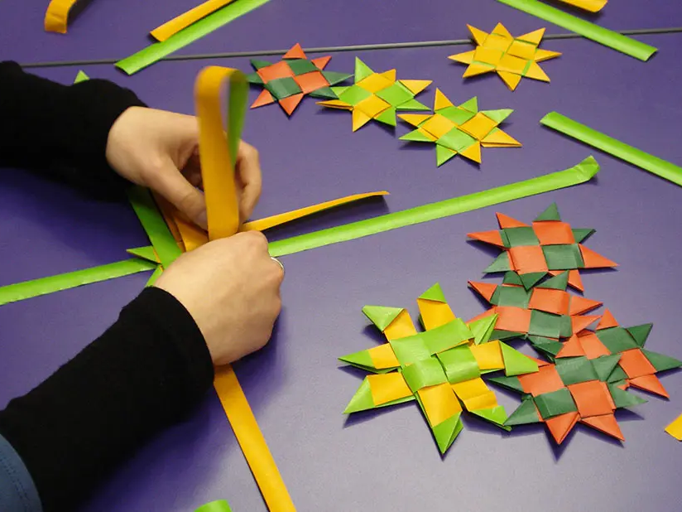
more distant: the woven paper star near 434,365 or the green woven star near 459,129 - the green woven star
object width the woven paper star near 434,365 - 5.3 in
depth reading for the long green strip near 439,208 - 29.9 in
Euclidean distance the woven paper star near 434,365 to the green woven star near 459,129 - 9.1 in
